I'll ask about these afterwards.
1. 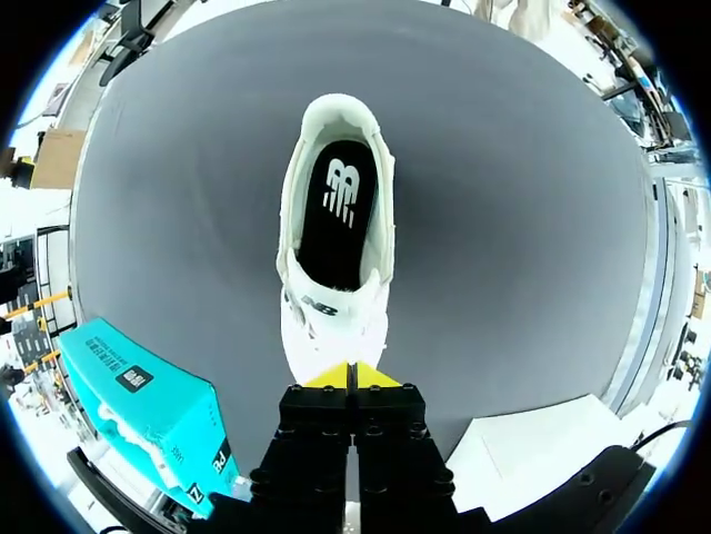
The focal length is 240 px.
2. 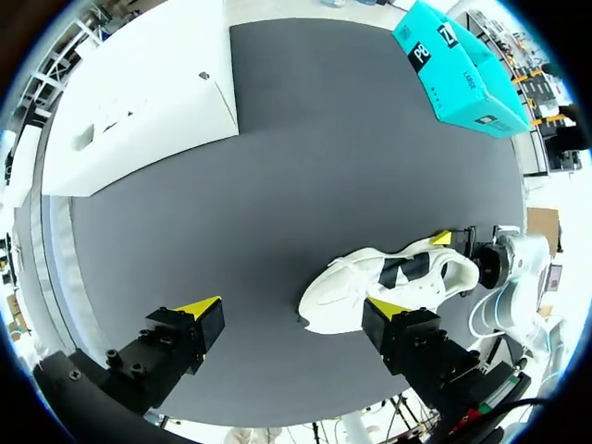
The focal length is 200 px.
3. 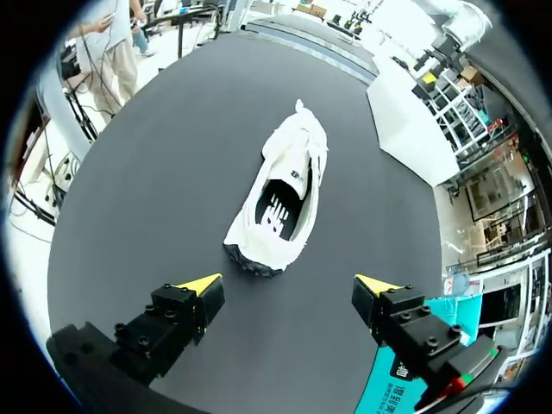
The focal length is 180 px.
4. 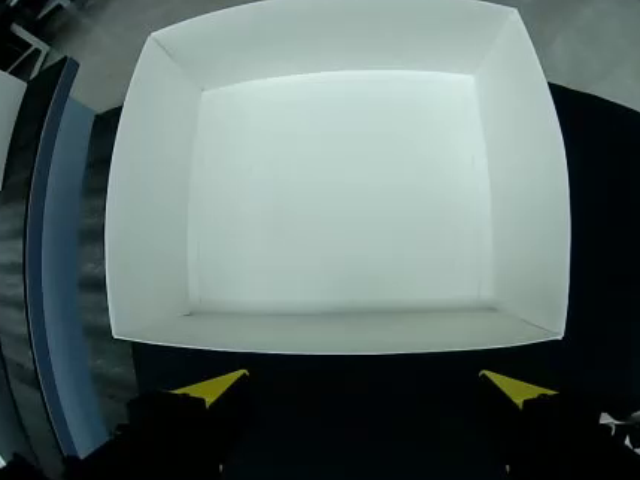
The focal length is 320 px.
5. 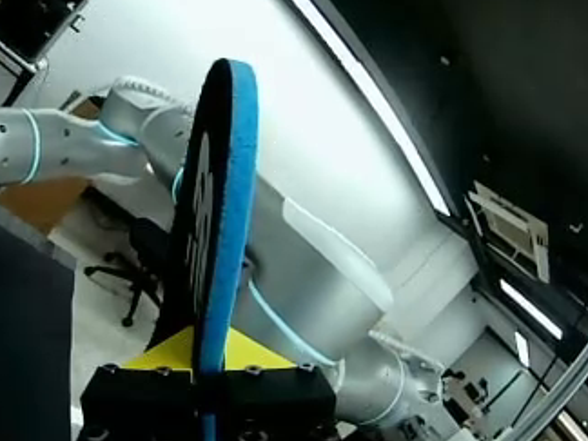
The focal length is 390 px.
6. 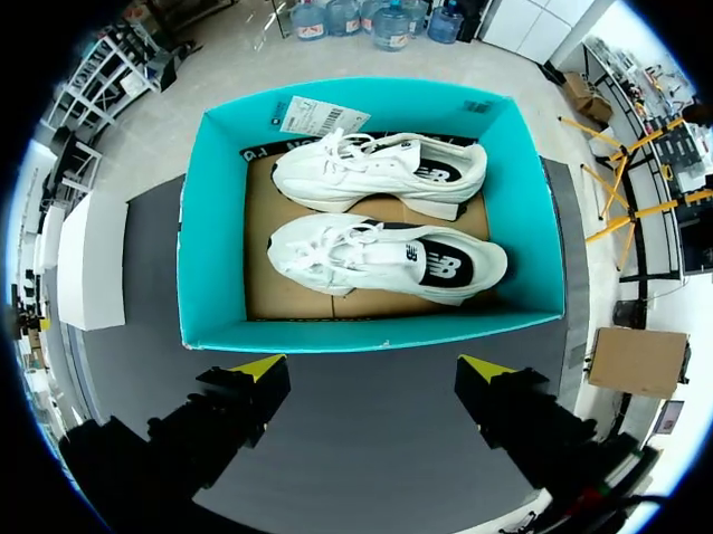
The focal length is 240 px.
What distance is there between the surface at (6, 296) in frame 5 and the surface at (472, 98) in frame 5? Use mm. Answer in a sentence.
The straight-line distance between the surface at (6, 296) in frame 5 and the surface at (472, 98) in frame 5 is 4061mm.

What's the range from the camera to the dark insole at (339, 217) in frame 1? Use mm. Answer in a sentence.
In camera coordinates, the dark insole at (339, 217) in frame 1 has a depth of 202mm.

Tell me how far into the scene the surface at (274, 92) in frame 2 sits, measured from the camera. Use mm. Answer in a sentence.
The surface at (274, 92) in frame 2 appears at a camera distance of 261mm.

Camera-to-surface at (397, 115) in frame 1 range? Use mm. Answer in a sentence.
The surface at (397, 115) in frame 1 appears at a camera distance of 218mm.

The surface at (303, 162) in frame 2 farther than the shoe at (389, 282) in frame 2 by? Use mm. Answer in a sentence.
Along the optical axis, the surface at (303, 162) in frame 2 is offset behind the shoe at (389, 282) in frame 2 by 47mm.

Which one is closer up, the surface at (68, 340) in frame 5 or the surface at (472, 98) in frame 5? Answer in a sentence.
From the camera's viewpoint, the closer of the surface at (68, 340) in frame 5 and the surface at (472, 98) in frame 5 is the surface at (68, 340) in frame 5.

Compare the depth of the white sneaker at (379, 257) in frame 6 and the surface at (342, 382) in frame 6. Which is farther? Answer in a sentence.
Of the white sneaker at (379, 257) in frame 6 and the surface at (342, 382) in frame 6, the one with the larger depth is the surface at (342, 382) in frame 6.

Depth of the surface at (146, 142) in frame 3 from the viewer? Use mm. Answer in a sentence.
The image puts the surface at (146, 142) in frame 3 at a depth of 234mm.

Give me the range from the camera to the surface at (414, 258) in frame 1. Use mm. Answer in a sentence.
Along the camera's viewing axis, the surface at (414, 258) in frame 1 is 243mm out.

